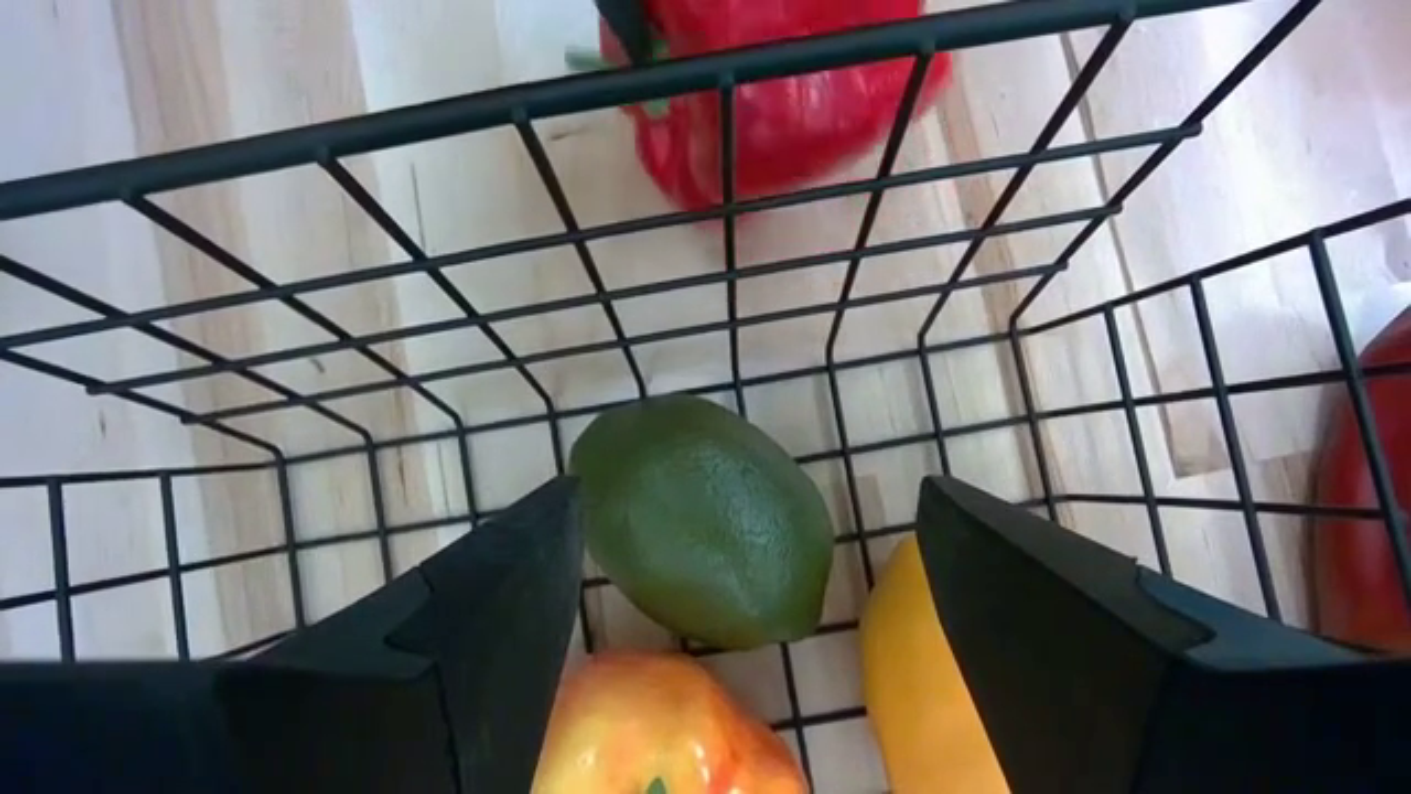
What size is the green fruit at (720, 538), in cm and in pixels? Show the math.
Real size ≈ 7.4 cm
Edge pixels: (599, 417), (811, 629)
Apparent size = √((811 − 599)² + (629 − 417)²) = 300 px
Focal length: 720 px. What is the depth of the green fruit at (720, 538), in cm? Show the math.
Distance = focal length × real size ÷ apparent size = 720 × 7.4 ÷ 300 = 17.8 cm
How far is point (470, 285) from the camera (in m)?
0.222
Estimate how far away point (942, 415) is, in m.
0.213
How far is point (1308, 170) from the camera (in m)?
0.217
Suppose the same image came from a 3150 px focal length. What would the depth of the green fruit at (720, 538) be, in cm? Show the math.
Distance = focal length × real size ÷ apparent size = 3150 × 7.4 ÷ 300 = 77.7 cm
